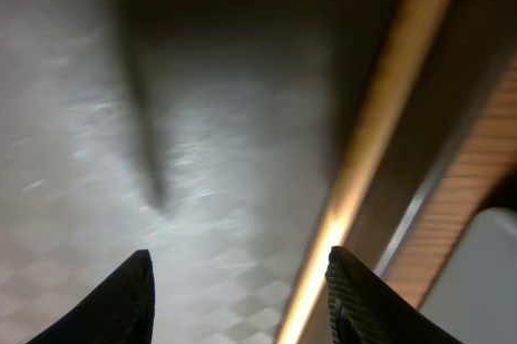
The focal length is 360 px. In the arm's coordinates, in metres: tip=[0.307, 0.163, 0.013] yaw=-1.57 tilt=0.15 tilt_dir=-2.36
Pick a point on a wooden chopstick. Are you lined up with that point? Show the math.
Wooden chopstick: pixel (379, 138)
Going straight down, the gripper lands at: (235, 221)
Gap right in the image ≈ 0.041 m
Gap up in the image ≈ 0.028 m
Image right, in the arm's axes = (cos(yaw), sin(yaw)) = (cos(-1.57), sin(-1.57)) = (0.001, -1.000)
Image up, in the arm's axes = (-sin(yaw), cos(yaw)) = (1.000, 0.001)
Move = gap right * image right + gap up * image up = 0.041 * (0.001, -1.000) + 0.028 * (1.000, 0.001) = (0.028, -0.041) m
Goal = tip + move = (0.307, 0.163) + (0.028, -0.041) = (0.335, 0.122) m
Length of the move = sqrt(0.028^2 + (-0.041)^2) = 0.050 m
Lined up (within 0.02 m)? 0.050 >= 0.02, so no
